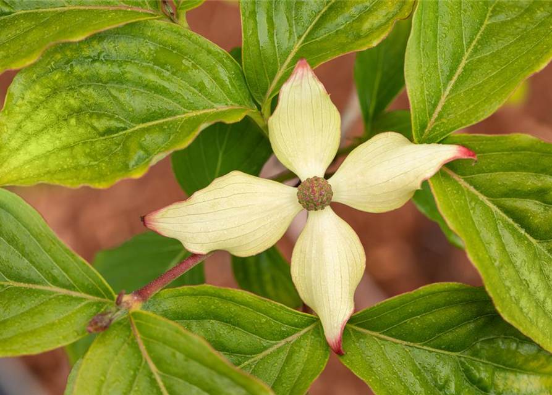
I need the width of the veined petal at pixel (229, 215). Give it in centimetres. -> 2.0
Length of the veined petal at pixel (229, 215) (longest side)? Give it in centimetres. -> 3.9
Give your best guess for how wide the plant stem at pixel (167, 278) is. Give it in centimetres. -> 0.3
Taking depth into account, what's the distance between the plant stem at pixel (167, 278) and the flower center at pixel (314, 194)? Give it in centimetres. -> 4.4
